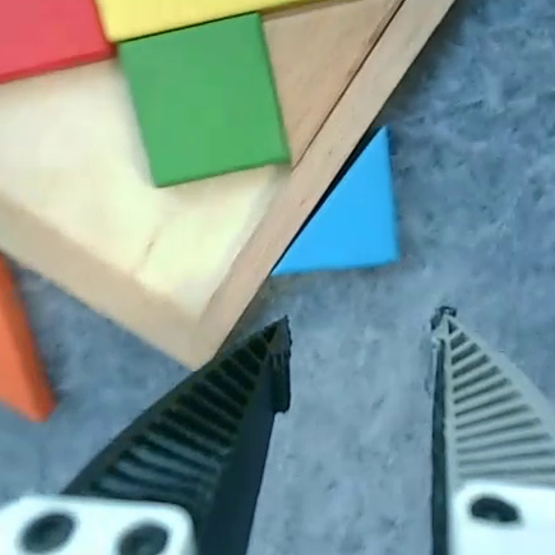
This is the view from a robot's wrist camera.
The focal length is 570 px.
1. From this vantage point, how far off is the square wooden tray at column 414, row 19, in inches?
5.4 in.
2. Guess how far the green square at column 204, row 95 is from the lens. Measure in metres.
0.145 m.
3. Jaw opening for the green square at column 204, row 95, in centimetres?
3.7 cm.
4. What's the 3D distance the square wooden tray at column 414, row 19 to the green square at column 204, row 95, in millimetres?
54 mm.
